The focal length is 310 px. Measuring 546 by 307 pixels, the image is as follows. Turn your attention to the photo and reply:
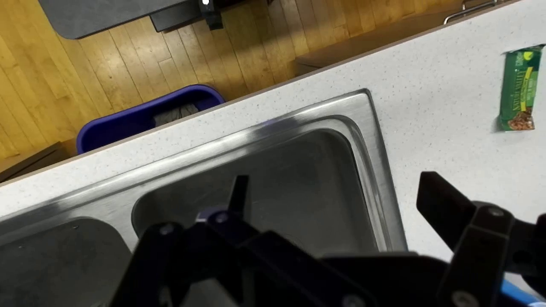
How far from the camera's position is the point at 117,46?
1.176 meters

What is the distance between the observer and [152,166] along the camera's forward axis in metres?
0.446

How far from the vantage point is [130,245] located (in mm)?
485

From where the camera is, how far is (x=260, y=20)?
122.1 centimetres

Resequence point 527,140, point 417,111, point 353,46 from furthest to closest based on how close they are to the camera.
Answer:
1. point 353,46
2. point 527,140
3. point 417,111

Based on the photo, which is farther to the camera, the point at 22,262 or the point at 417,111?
the point at 22,262

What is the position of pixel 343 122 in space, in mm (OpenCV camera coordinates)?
(102, -42, 472)

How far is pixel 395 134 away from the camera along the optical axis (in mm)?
487

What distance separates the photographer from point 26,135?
4.002ft

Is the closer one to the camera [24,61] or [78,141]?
[78,141]

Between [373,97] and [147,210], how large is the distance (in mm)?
411

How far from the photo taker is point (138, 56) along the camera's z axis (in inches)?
47.16

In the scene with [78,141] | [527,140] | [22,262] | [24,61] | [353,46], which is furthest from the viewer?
[24,61]

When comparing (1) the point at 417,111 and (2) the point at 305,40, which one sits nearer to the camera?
(1) the point at 417,111

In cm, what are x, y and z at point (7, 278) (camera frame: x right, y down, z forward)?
(-48.6, 23.2, 56.3)

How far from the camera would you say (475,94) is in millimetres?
486

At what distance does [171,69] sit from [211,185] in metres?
0.789

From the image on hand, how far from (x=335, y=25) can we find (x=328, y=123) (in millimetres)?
939

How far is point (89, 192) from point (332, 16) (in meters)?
1.124

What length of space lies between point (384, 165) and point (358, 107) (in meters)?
0.108

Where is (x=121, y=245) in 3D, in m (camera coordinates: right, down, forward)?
(-0.277, 0.172, 0.560)

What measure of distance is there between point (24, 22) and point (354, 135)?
4.180 feet

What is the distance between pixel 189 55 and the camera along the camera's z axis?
1223 millimetres
